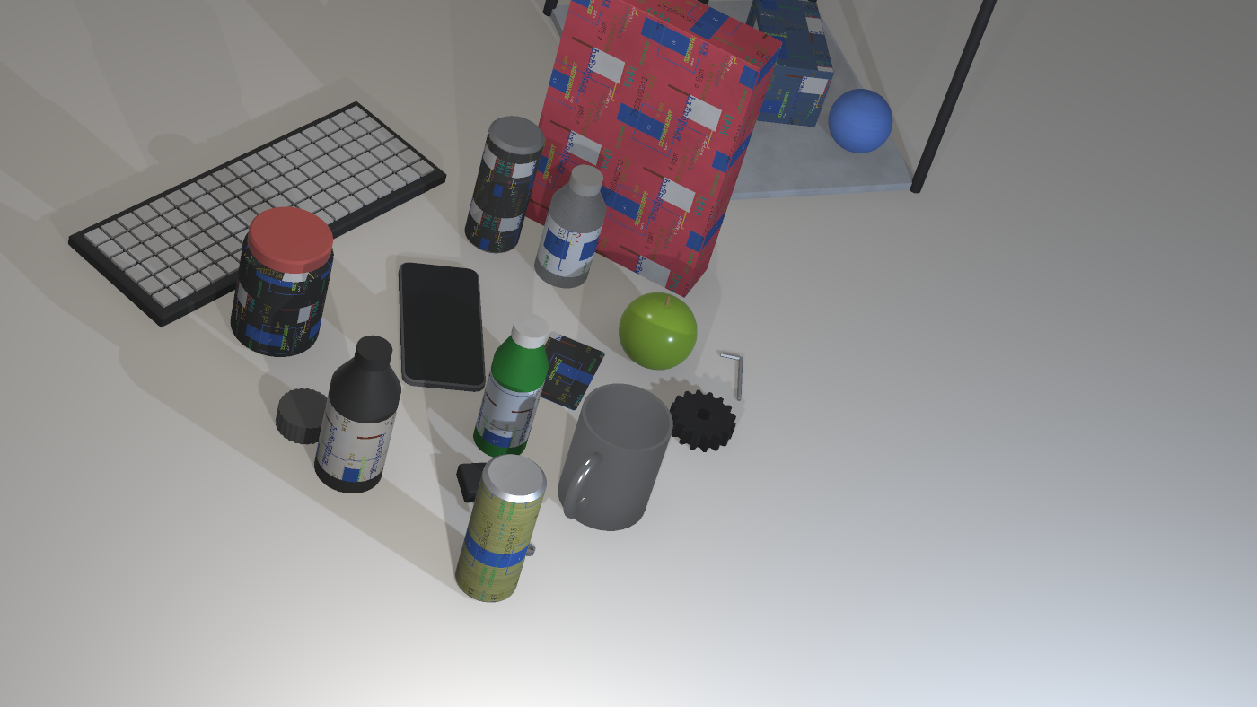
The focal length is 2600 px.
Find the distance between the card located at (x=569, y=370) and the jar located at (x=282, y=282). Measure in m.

0.29 metres

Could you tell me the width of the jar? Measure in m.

0.08 metres

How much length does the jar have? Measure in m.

0.13 metres

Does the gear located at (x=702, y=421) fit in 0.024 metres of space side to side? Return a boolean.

false

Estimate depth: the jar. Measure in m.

2.25 metres

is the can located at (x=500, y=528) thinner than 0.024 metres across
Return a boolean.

false

